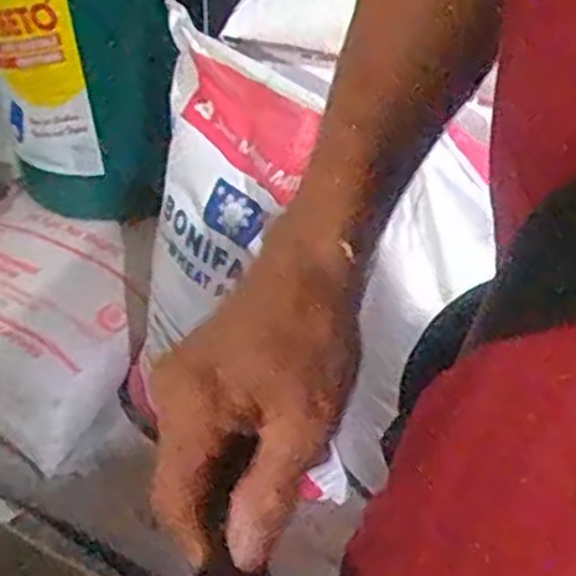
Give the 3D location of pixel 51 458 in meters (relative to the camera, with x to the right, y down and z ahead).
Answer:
(-0.365, 0.263, 1.378)

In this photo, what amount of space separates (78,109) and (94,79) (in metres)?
0.138

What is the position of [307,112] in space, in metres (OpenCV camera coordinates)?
(0.026, -0.233, 1.159)

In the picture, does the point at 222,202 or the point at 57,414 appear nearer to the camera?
the point at 222,202

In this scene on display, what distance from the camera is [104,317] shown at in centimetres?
148.0

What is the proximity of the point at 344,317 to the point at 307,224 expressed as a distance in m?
0.044

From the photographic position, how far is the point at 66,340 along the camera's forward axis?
146.5cm

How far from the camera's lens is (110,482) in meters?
1.381

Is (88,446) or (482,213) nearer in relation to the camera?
(482,213)

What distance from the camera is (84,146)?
147.2 centimetres

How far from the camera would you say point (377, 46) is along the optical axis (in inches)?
15.13

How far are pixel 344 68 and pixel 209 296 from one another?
0.907 m

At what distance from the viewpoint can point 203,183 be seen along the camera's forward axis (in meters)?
1.259

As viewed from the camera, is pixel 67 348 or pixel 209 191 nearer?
pixel 209 191

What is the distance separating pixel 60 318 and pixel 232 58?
1.803ft

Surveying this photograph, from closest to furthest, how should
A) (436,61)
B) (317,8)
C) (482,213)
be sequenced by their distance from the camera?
(436,61)
(482,213)
(317,8)

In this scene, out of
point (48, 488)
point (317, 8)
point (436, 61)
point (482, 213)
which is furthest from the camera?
point (48, 488)

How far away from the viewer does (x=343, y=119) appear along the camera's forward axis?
384 mm

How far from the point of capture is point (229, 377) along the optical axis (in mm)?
346

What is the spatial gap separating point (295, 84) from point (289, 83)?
0.011m

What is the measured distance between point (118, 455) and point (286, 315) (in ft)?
3.630

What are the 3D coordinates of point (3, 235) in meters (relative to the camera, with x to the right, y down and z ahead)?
(-0.514, -0.094, 1.585)

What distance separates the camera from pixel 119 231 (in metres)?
1.575
